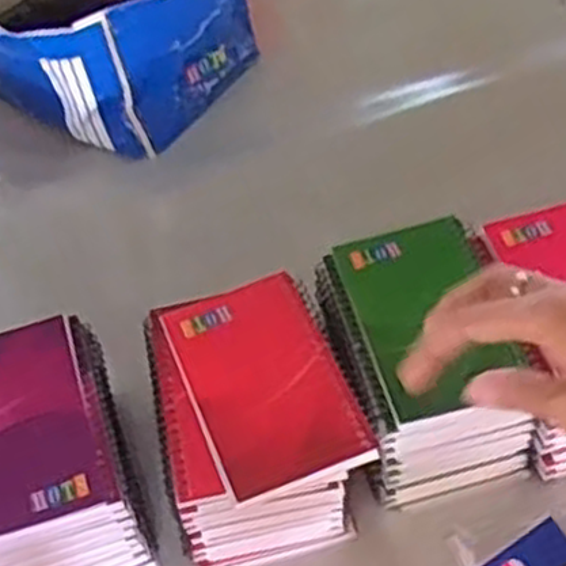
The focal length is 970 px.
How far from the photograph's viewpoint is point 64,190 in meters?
0.725

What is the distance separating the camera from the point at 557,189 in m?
0.712

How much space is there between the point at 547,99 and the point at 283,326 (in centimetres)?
33.5

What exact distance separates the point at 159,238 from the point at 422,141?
0.216 metres

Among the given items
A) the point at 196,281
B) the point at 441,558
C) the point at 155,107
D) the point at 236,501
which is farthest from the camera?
the point at 155,107

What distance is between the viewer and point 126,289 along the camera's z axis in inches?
26.11

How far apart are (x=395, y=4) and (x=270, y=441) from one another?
1.609 feet

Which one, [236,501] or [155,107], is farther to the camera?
[155,107]

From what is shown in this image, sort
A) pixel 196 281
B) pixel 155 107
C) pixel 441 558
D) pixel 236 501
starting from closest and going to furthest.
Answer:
1. pixel 236 501
2. pixel 441 558
3. pixel 196 281
4. pixel 155 107

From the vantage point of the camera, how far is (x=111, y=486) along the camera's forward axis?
508mm

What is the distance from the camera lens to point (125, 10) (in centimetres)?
67.3

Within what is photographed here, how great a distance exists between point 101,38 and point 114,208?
4.73 inches

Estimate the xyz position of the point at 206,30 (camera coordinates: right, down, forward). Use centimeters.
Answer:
(-5.7, -18.9, 73.9)

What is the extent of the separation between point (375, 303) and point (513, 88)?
11.63 inches

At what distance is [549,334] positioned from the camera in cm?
41.3

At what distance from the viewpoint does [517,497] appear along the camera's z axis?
1.897 feet

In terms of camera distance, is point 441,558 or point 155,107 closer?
point 441,558

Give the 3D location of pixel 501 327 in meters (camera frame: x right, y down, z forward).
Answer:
(0.097, 0.020, 0.428)

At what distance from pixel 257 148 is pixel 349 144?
0.245ft

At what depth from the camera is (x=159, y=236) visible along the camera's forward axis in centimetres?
70.6

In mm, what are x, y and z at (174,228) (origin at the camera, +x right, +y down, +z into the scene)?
(-80, -40, 715)

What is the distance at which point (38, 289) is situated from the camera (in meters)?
0.649

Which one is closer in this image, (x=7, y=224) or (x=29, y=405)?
(x=29, y=405)
